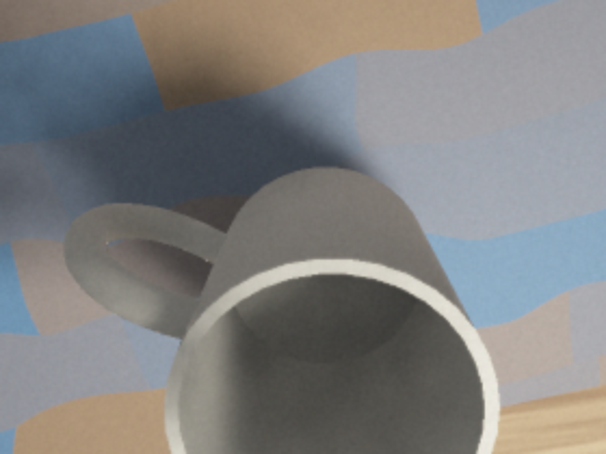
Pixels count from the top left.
Camera-to-mug at [310, 362] range?
=> 26.4 cm
Find the depth of point [282, 351].
=> 26.3 cm
between point [48, 154] and point [356, 236] which is further from camera
=> Point [48, 154]
